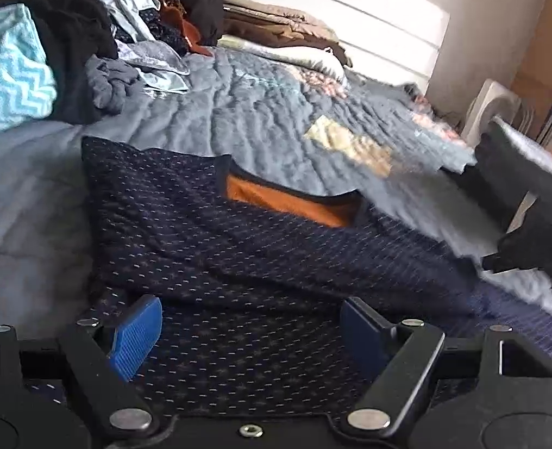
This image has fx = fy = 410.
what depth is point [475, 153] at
Its depth is about 0.81 metres.
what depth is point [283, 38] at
Its depth is about 1.30 metres.
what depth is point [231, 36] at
Its depth is about 1.24 metres.
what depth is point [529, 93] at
Its depth is about 1.72 metres.
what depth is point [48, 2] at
Its depth is about 0.51 metres.
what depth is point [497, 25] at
Its depth is about 1.72 metres.
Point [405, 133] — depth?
The depth is 1.05 metres.
